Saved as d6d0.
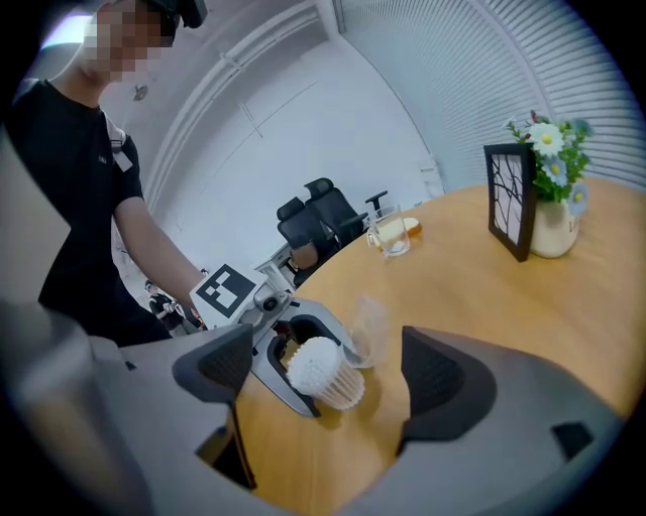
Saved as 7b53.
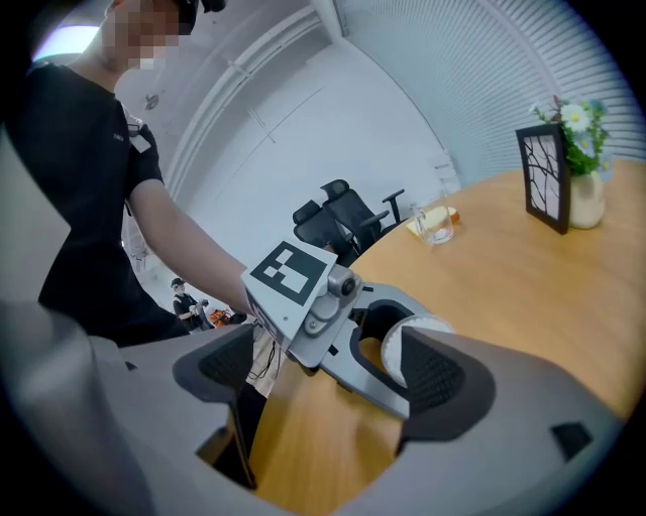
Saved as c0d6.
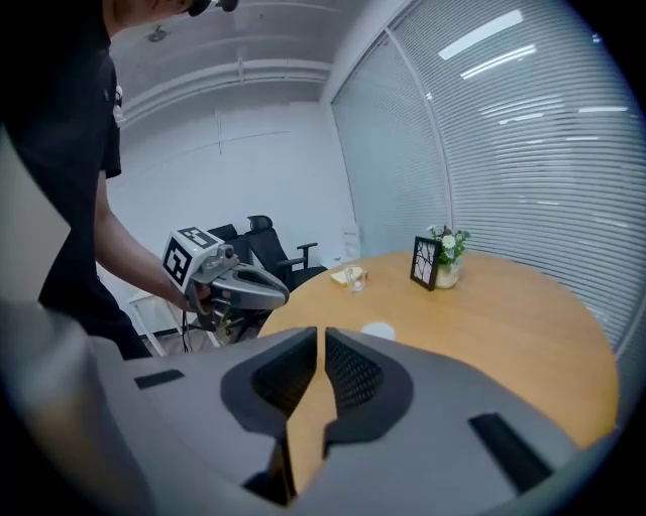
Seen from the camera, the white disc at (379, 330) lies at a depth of 9 inches.
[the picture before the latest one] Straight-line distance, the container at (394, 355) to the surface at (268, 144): 92 inches.
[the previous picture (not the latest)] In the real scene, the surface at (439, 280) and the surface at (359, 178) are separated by 65 inches, point to point.
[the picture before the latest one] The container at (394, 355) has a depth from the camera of 4 inches.
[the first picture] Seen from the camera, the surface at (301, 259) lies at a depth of 64 inches.
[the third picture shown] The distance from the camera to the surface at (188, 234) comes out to 7 inches.
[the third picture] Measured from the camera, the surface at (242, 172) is 62 inches away.
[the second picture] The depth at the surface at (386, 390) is 4 inches.
